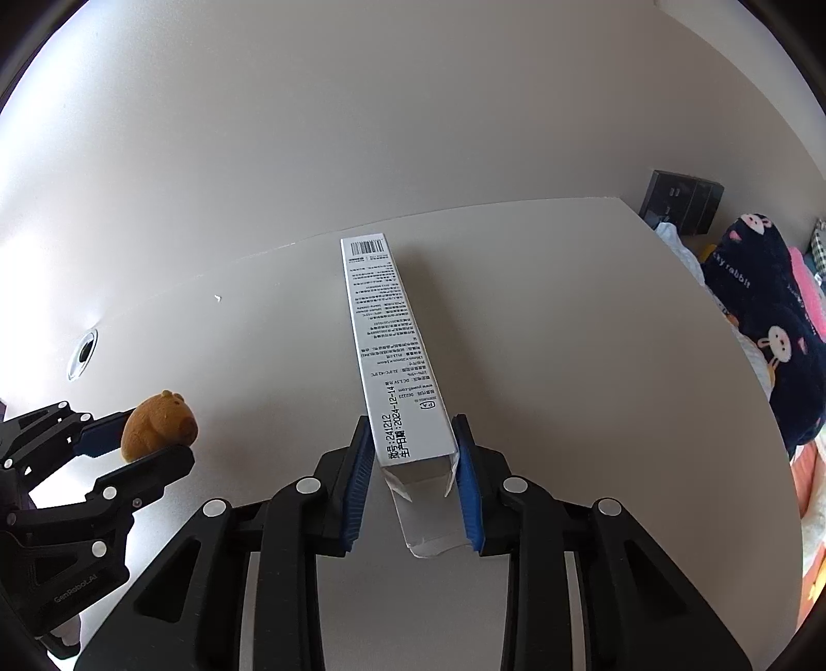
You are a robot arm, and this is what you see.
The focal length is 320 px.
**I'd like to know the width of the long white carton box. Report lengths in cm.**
approx. 2.7 centimeters

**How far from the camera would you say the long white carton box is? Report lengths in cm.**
approx. 10.0 centimeters

